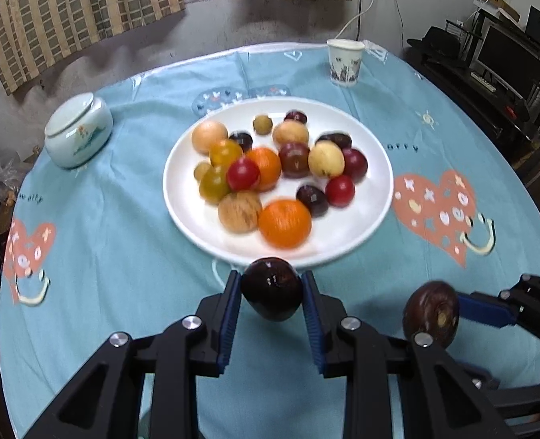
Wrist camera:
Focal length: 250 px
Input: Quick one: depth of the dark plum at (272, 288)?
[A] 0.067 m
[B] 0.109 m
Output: [B] 0.109 m
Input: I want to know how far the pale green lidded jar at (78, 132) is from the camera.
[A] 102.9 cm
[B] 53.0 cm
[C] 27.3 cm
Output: [C] 27.3 cm
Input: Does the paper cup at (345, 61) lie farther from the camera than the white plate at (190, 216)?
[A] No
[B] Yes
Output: [B] Yes
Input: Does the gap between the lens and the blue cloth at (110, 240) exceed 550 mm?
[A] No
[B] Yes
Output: [A] No
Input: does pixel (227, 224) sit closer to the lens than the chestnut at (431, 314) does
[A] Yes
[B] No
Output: [B] No
